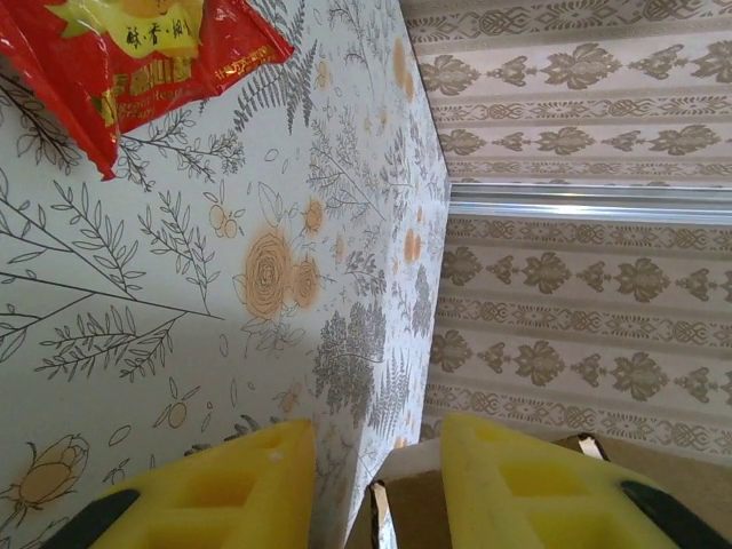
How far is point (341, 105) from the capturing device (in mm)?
284

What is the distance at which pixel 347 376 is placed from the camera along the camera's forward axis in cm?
33.5

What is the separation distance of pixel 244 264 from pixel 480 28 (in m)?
0.353

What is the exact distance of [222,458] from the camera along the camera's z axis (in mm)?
73

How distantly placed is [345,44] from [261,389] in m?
0.216

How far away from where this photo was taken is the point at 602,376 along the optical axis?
63.9cm

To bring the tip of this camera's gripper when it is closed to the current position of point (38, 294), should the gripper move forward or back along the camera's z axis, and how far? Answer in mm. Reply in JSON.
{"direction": "forward", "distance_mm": 20}

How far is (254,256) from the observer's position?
0.676 feet

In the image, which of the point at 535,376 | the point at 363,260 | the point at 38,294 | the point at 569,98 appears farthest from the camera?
the point at 535,376

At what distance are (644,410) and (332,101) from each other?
60.5cm

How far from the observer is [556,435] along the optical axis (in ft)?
2.084

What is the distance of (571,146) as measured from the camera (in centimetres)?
58.8

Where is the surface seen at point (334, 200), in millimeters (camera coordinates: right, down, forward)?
(-23, -48, 287)

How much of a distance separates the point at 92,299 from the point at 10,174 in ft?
0.128

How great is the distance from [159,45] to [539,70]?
44.0 cm

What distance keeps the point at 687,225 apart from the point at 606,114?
0.891 feet

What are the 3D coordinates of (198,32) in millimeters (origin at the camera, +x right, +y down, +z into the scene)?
(-55, -77, 141)

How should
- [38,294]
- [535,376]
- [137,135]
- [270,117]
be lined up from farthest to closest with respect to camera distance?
[535,376]
[270,117]
[137,135]
[38,294]

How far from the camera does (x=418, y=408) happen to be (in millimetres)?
615

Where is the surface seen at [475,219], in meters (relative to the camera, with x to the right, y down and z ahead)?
(0.179, -0.095, 0.757)

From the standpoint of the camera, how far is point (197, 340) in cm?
17.4

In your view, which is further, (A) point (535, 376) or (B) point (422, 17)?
(A) point (535, 376)

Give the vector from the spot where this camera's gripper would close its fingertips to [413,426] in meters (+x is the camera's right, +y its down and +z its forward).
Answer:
(0.056, 0.166, 0.497)

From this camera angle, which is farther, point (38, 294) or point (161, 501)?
point (38, 294)

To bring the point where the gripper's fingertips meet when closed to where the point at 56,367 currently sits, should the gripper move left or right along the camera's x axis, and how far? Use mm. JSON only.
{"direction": "left", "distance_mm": 87}

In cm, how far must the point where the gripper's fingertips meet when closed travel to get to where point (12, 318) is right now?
9.4

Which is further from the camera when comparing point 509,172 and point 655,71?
point 509,172
